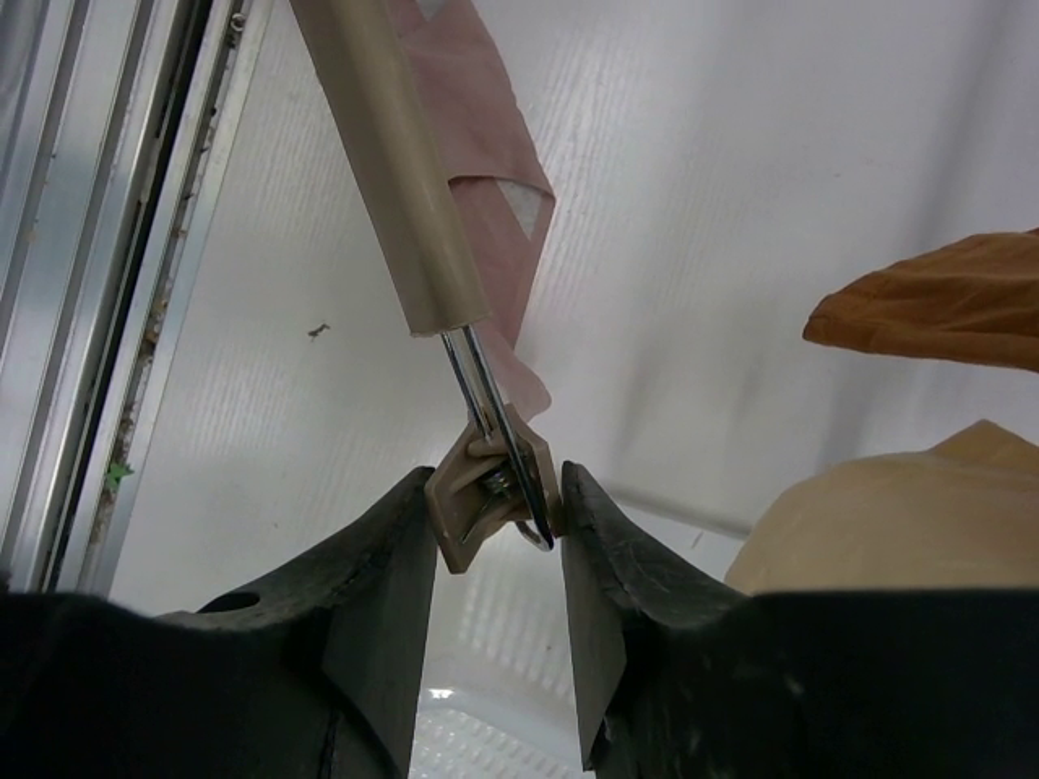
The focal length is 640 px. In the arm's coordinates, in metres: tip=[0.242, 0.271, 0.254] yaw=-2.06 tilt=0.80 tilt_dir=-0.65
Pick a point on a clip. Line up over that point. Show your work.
Clip: at (489, 489)
Spot straight below the gripper: (500, 476)
Error right in the image ≈ -0.004 m
Error up in the image ≈ -0.001 m
Image right, in the arm's axes = (cos(yaw), sin(yaw)) = (cos(-2.06), sin(-2.06)) = (-0.470, -0.883)
Image up, in the arm's axes = (-sin(yaw), cos(yaw)) = (0.883, -0.470)
Move = error right * image right + error up * image up = -0.004 * (-0.470, -0.883) + (-0.001) * (0.883, -0.470) = (0.001, 0.004) m
Goal = tip + move = (0.242, 0.271) + (0.001, 0.004) = (0.243, 0.275) m
Length of the move = sqrt(0.001^2 + 0.004^2) = 0.004 m
Already lined up (within 0.02 m)? 0.004 < 0.02, so yes
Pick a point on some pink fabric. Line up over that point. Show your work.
Pink fabric: at (479, 146)
Spot straight below the gripper: (500, 476)
Error right in the image ≈ 0.017 m (measured in the arm's xy plane; from this camera angle, the point appears left of the landing spot)
Error up in the image ≈ 0.139 m
Image right, in the arm's axes = (cos(yaw), sin(yaw)) = (cos(-2.06), sin(-2.06)) = (-0.470, -0.883)
Image up, in the arm's axes = (-sin(yaw), cos(yaw)) = (0.883, -0.470)
Move = error right * image right + error up * image up = 0.017 * (-0.470, -0.883) + 0.139 * (0.883, -0.470) = (0.115, -0.080) m
Goal = tip + move = (0.242, 0.271) + (0.115, -0.080) = (0.357, 0.191) m
Length of the move = sqrt(0.115^2 + (-0.080)^2) = 0.140 m
Already lined up (within 0.02 m)? 0.140 >= 0.02, so no
